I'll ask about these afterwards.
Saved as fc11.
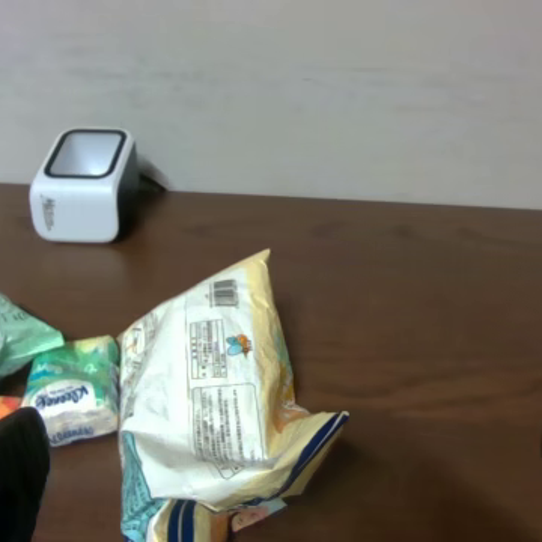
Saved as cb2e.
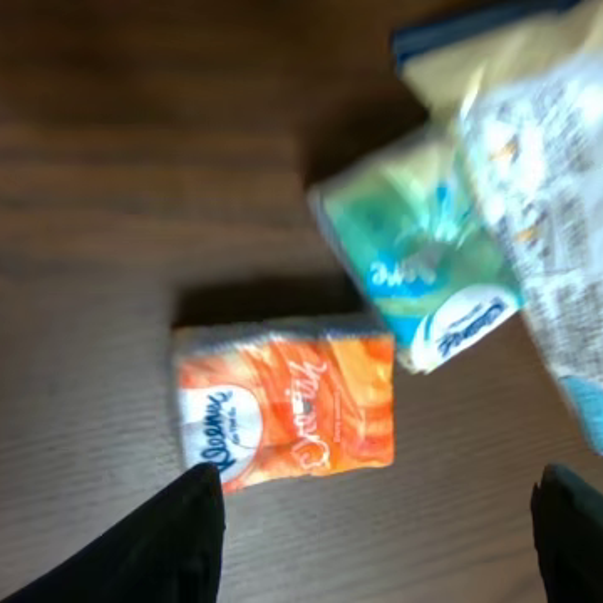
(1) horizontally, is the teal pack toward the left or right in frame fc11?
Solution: left
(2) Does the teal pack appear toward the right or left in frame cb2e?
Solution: right
